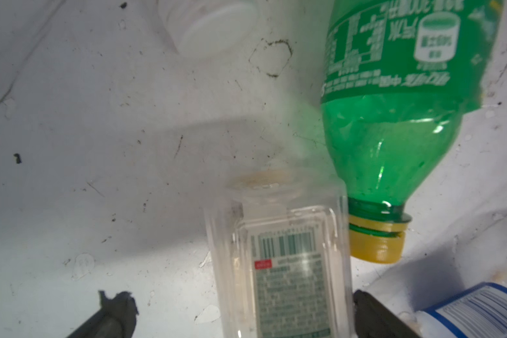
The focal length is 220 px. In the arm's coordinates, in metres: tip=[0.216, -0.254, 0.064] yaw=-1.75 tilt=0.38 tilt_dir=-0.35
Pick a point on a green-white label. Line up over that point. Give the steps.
Green-white label: at (411, 42)
Spot straight below the gripper: (246, 304)
Offset right in the picture ≈ 0.054 m
Offset up in the picture ≈ 0.094 m
Picture right, in the arm's axes = (cos(yaw), sin(yaw)) = (cos(-1.75), sin(-1.75)) = (-0.178, -0.984)
Picture up, in the arm's axes = (-sin(yaw), cos(yaw)) = (0.984, -0.178)
Move = offset right × picture right + offset up × picture up = 0.054 × (-0.178, -0.984) + 0.094 × (0.984, -0.178) = (0.083, -0.070) m
Goal = tip + move = (0.216, -0.254) + (0.083, -0.070) = (0.299, -0.324) m
Distance to move = √(0.083² + (-0.070)²) = 0.109 m
Lined up before the move (within 0.02 m)? 0.109 ≥ 0.02, so no
